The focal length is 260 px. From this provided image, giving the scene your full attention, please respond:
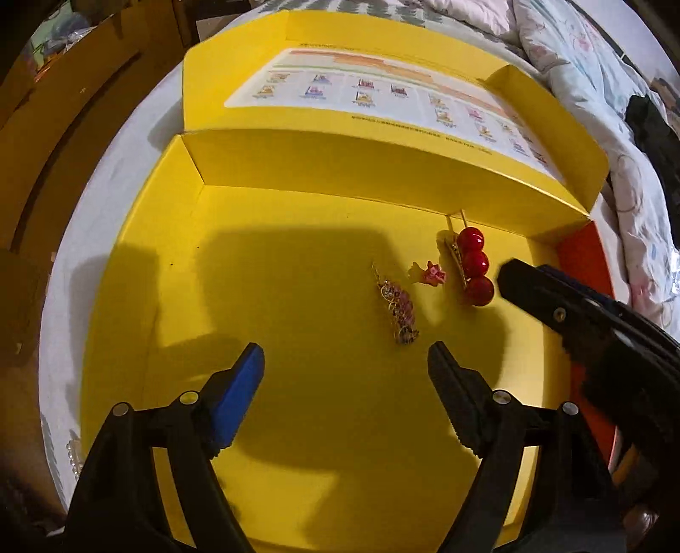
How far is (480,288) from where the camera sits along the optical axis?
0.470 ft

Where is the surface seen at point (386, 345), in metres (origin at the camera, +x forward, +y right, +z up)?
(0.144, 0.026, -0.038)

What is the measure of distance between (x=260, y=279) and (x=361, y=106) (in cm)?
13.1

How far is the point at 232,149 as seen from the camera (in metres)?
0.145

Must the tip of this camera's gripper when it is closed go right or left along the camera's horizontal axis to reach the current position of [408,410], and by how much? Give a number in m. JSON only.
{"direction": "right", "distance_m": 0.038}

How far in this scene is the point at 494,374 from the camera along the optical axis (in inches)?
5.53

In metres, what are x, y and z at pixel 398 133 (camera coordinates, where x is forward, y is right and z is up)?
(0.138, 0.034, 0.086)

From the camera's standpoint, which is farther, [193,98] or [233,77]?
[233,77]

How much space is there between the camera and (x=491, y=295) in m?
0.143

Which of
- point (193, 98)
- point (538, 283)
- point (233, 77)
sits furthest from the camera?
point (233, 77)

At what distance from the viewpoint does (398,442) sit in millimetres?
124

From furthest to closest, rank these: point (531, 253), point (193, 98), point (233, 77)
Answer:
point (531, 253), point (233, 77), point (193, 98)

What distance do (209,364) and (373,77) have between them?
0.834 ft

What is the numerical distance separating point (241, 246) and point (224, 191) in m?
0.052

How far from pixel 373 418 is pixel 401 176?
146 mm

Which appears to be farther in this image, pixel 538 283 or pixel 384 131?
pixel 384 131

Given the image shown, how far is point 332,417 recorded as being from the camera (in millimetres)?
128

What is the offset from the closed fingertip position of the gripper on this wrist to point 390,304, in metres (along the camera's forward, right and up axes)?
(0.014, 0.027, 0.020)

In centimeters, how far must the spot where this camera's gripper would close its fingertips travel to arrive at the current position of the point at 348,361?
1.5

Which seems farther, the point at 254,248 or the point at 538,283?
the point at 254,248

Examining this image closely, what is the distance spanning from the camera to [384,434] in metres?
0.125

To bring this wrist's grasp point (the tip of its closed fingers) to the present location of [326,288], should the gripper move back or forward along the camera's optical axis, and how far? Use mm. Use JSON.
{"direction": "forward", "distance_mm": 23}

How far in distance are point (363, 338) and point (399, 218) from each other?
0.085 m

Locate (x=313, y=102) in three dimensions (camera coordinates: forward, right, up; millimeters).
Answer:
(147, -19, 116)

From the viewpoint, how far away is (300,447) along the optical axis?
0.120 m

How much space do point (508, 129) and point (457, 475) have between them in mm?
278

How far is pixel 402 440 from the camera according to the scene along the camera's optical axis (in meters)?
0.124
